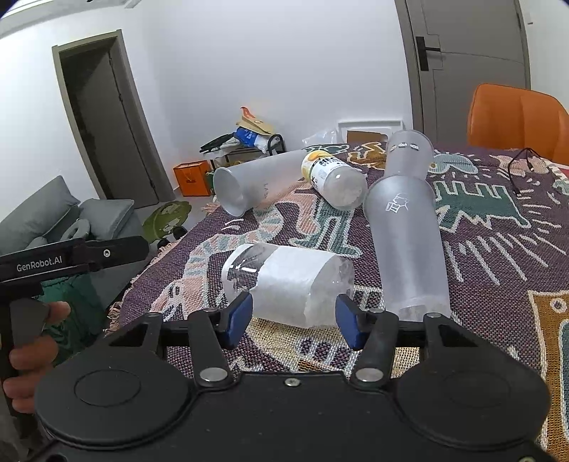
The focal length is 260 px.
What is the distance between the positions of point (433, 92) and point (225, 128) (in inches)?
63.67

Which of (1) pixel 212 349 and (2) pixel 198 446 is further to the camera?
(1) pixel 212 349

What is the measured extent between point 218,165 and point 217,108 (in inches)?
19.16

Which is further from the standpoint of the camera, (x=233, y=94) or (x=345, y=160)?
(x=233, y=94)

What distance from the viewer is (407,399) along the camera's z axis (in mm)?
45

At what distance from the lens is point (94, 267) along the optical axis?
127mm

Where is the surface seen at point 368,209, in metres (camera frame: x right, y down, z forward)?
(0.079, -0.026, 0.266)

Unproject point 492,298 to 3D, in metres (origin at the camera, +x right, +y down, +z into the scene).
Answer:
(0.187, 0.060, 0.191)

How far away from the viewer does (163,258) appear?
0.378 m

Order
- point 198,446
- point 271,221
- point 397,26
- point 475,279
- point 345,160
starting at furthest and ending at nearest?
point 397,26 > point 345,160 > point 271,221 > point 475,279 > point 198,446

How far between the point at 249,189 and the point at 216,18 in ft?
6.456

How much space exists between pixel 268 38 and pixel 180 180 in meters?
1.627

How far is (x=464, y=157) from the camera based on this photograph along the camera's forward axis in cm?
42.3

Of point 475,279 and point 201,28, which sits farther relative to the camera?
point 201,28

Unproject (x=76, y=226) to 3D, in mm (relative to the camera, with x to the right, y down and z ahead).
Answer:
(-1426, -56, 1323)

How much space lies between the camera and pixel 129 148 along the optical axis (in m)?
2.326

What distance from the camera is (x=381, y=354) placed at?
0.066 m

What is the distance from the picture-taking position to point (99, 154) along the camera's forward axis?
238.6 centimetres

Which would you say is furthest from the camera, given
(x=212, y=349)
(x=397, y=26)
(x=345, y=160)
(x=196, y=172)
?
(x=196, y=172)

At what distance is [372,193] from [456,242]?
0.120 metres

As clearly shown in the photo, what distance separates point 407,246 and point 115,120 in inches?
118.33

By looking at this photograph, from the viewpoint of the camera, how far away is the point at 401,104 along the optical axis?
145.6 centimetres

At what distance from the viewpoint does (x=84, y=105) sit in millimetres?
2023
